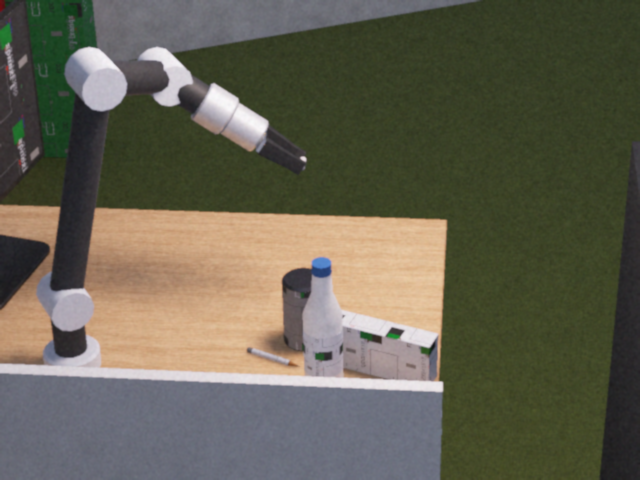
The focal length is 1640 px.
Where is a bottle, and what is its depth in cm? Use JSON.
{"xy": [322, 325], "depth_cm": 243.6}
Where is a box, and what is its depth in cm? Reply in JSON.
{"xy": [388, 349], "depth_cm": 251.7}
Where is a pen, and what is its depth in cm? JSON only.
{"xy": [271, 357], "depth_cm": 259.1}
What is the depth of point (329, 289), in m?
2.424
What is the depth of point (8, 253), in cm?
285.4
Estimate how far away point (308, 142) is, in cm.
499.3
